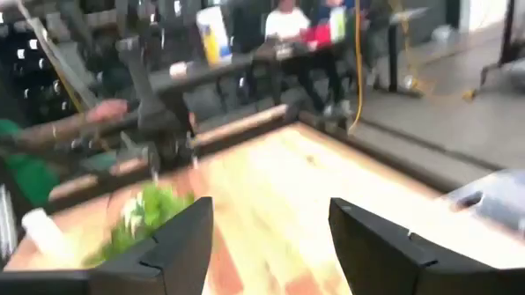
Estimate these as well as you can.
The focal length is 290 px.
In the photo, the plant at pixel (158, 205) is found to the left of the gripper.
Depth-wise, along the approach, the plant lies in front of the fingers by 161 millimetres.
